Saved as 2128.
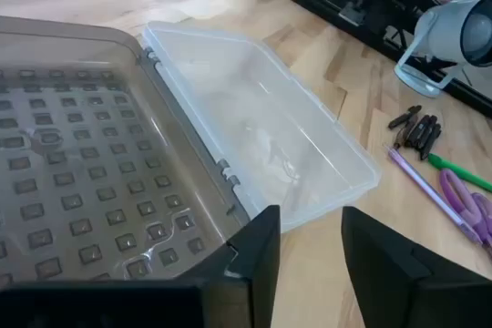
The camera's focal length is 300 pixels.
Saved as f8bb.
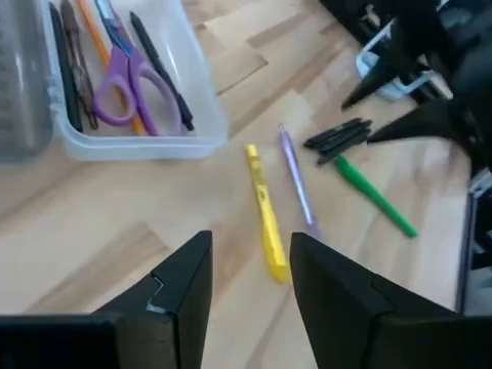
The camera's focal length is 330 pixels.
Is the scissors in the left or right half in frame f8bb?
left
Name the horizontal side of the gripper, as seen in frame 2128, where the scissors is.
right
